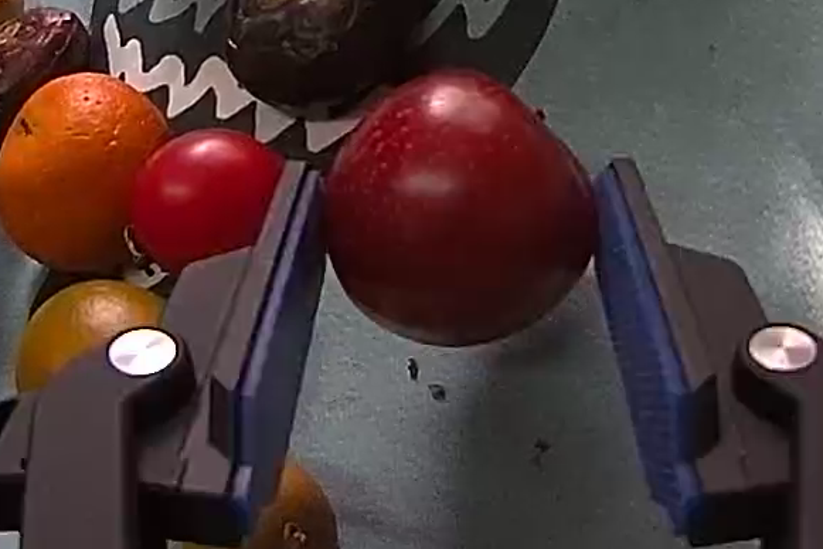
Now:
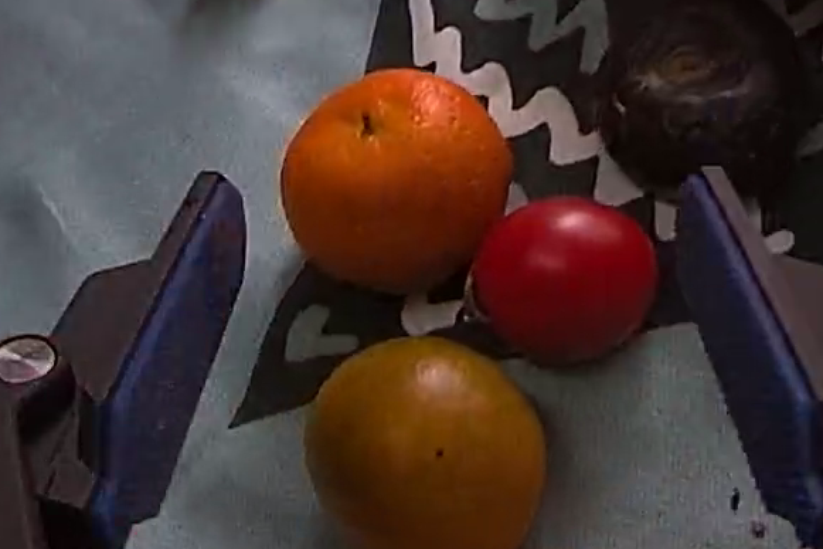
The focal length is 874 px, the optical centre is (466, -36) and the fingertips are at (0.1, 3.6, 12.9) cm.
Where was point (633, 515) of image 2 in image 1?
[327, 407]
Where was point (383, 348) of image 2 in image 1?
[54, 301]
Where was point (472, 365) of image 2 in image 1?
[128, 296]
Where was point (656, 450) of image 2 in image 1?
[334, 342]
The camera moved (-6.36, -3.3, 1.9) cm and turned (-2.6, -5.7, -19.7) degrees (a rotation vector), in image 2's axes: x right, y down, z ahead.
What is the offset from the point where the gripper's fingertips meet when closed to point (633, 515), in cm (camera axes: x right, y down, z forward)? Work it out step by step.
Match in image 1: (327, 407)
Lens distortion: too large to triangulate
Depth ~ 12.7 cm
Right of the camera ~ 2.9 cm
Down from the camera ~ 9.5 cm
From the fingertips = (right, down, depth) - fingertips = (2.9, 9.5, 12.7) - (0.1, 3.6, 12.9) = (2.8, 5.9, -0.2) cm
Between the fingers? no
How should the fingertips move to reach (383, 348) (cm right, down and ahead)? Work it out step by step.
Match in image 1: (54, 301)
Lens distortion: too large to triangulate
Depth ~ 13.0 cm
Right of the camera ~ -1.3 cm
Down from the camera ~ 6.1 cm
From the fingertips = (right, down, depth) - fingertips = (-1.3, 6.1, 13.0) - (0.1, 3.6, 12.9) = (-1.4, 2.5, 0.1) cm
Between the fingers? no
